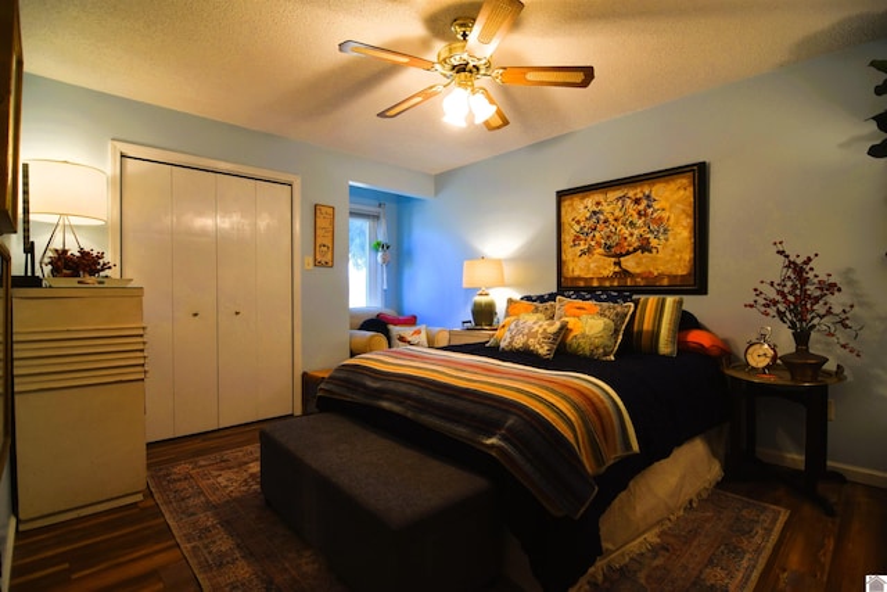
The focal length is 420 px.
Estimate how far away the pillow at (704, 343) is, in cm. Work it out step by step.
Endpoints: (678, 335), (730, 349)
True size ≈ 33.0 cm
Apparent size = √((730 - 678)² + (349 - 335)²) = 54 px
Depth = focal length × true size / apparent size = 420 × 33.0 / 54 = 256.7 cm
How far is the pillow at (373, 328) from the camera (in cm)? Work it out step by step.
Endpoints: (358, 325), (390, 342)
True size ≈ 38.6 cm
Apparent size = √((390 - 358)² + (342 - 325)²) = 36 px
Depth = focal length × true size / apparent size = 420 × 38.6 / 36 = 450.3 cm
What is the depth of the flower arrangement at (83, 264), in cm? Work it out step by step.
Endpoints: (44, 265), (112, 265)
True size ≈ 36.2 cm
Apparent size = 112 - 44 = 68 px
Depth = focal length × true size / apparent size = 420 × 36.2 / 68 = 223.6 cm
